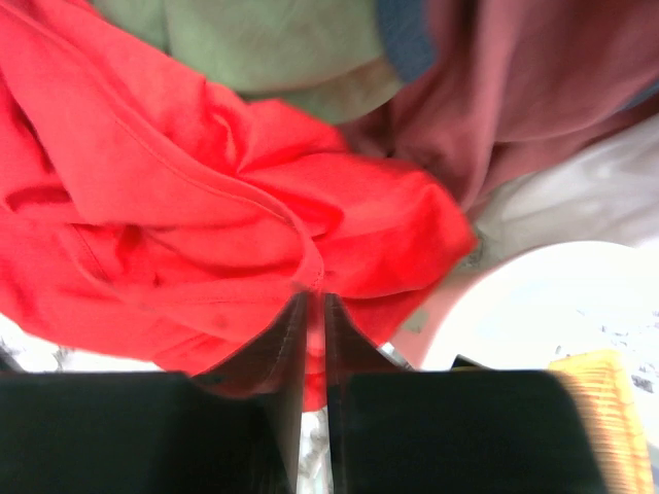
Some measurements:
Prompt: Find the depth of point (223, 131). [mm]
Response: about 207 mm

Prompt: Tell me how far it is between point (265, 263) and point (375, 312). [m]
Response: about 0.090 m

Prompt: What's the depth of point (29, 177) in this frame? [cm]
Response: about 21.4 cm

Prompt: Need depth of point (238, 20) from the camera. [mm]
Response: about 182 mm

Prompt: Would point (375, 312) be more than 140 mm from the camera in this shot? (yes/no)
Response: yes

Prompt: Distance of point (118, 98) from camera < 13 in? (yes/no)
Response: yes

